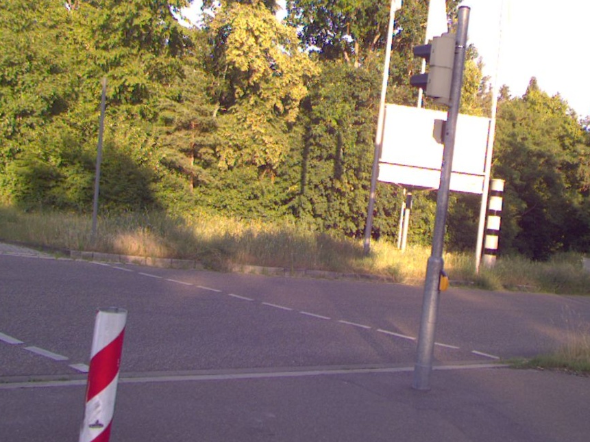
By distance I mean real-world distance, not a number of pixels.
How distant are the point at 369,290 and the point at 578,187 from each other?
59.3 metres

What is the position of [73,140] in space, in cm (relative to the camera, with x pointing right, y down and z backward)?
(-1187, -419, -3770)

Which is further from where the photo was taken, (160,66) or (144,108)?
(160,66)

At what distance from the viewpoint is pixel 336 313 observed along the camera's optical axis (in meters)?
10.6

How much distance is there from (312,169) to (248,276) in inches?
1059

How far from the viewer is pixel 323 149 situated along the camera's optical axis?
146 ft

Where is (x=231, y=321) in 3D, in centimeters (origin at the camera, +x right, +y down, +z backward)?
(-80, 125, -887)

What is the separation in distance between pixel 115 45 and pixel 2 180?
565 inches

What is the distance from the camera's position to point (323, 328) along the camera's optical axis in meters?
9.14

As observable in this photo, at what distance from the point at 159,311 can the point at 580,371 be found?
5332 mm

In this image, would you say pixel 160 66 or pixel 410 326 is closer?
pixel 410 326

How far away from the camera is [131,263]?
13.8 metres

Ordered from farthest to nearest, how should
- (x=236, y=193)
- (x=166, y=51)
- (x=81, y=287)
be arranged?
(x=166, y=51) → (x=236, y=193) → (x=81, y=287)

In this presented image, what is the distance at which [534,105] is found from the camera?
7637 cm

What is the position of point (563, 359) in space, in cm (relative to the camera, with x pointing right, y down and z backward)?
(340, 169, -831)

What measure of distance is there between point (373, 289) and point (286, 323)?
5.78 m

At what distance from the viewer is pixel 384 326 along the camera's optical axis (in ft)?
32.8

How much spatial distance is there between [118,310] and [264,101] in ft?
111

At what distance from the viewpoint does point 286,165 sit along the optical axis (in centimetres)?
4080

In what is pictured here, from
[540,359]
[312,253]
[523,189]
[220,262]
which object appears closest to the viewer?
[540,359]

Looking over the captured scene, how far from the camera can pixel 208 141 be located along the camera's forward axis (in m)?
39.5

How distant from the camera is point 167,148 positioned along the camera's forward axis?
131ft

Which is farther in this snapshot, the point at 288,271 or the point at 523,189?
the point at 523,189
